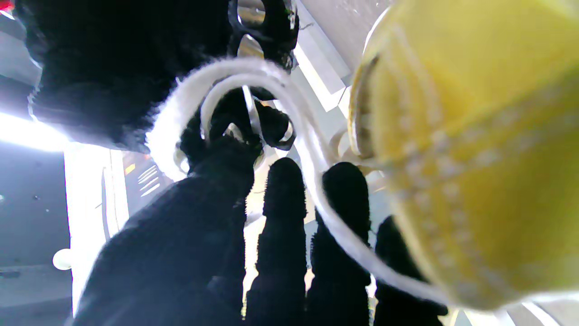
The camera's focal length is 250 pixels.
1. The surface at (21, 72) vs the surface at (322, 65): is the first one farther from the camera? Return a boolean.
true
2. How far apart, point to point, are the surface at (322, 65) and the surface at (21, 72), in cm?
roughly 352.4 cm
3. From this vantage point, how far off is the surface at (318, 68), in cm?
roughly 57.5 cm
4. I'd like the distance from the camera to the surface at (32, 75). Give it in cm.
roughly 260.5 cm
5. the depth at the surface at (345, 90), in cm?
roughly 53.4 cm
6. Camera distance of the surface at (310, 77), in cm?
roughly 57.9 cm
